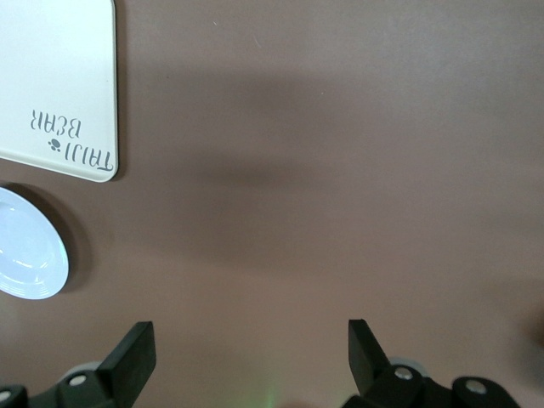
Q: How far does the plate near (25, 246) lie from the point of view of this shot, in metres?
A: 0.571
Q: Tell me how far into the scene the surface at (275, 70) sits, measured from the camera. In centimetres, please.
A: 39.2
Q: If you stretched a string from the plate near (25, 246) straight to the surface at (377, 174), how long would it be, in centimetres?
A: 59.9
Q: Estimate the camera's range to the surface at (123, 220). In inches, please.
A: 20.6
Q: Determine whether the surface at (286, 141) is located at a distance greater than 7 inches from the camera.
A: yes
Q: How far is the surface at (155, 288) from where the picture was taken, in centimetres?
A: 56.6
